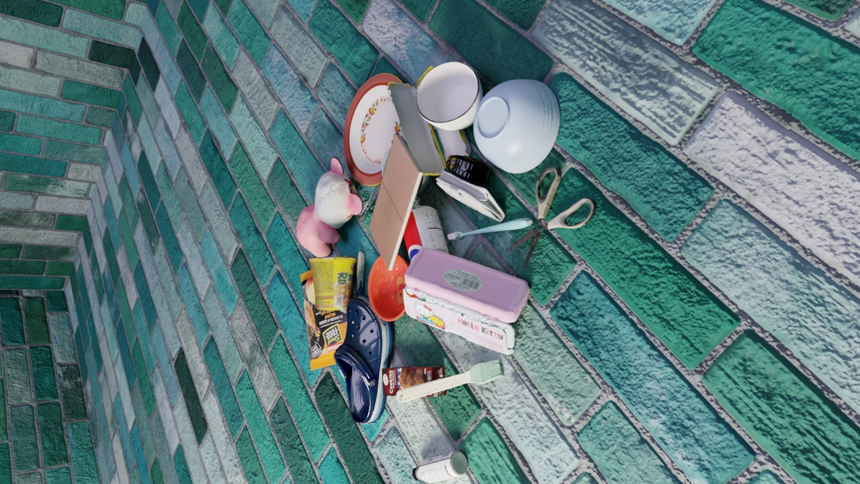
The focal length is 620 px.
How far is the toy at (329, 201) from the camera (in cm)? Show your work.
Edge pixels: (348, 177), (305, 248)
True size: about 17.9 cm
Size in the image = sqrt((348 - 305)^2 + (248 - 177)^2) = 83 px
Distance from the camera = focal length * true size / size in the image = 620 * 17.9 / 83 = 133.7 cm
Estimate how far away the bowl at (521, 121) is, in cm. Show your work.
Edge pixels: (516, 79), (516, 174)
True size: about 14.9 cm
Size in the image = 174 - 79 = 95 px
Distance from the camera = focal length * true size / size in the image = 620 * 14.9 / 95 = 97.2 cm
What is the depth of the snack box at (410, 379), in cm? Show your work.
Edge pixels: (382, 378), (445, 376)
True size: about 11.5 cm
Size in the image = sqrt((445 - 382)^2 + (378 - 376)^2) = 63 px
Distance from the camera = focal length * true size / size in the image = 620 * 11.5 / 63 = 113.2 cm
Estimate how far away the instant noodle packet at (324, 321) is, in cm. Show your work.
Edge pixels: (327, 257), (327, 366)
True size: about 23.8 cm
Size in the image = 366 - 257 = 109 px
Distance from the camera = focal length * true size / size in the image = 620 * 23.8 / 109 = 135.4 cm
